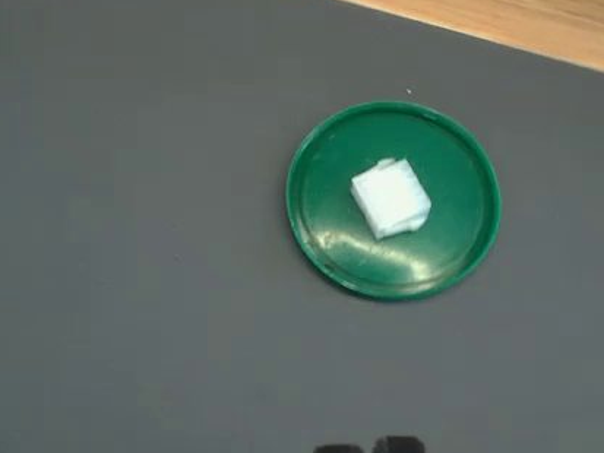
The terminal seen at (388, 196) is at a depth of 36.4 cm.
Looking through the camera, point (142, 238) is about 36.4 cm away.
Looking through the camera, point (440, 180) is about 37.2 cm away.
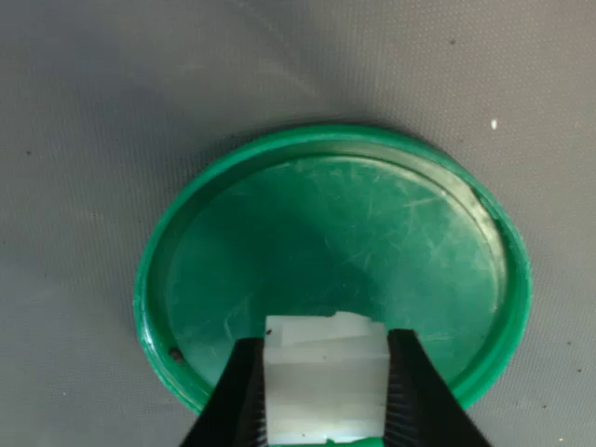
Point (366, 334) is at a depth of 11.6 cm.
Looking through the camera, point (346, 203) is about 12.0 cm away.
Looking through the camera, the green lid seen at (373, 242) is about 12.5 cm away.
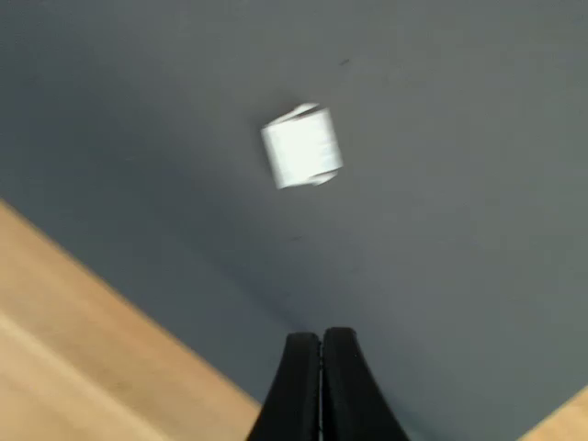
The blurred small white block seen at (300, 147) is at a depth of 22.0 cm.
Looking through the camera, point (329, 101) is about 22.2 cm away.
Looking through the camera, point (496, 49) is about 21.6 cm away.
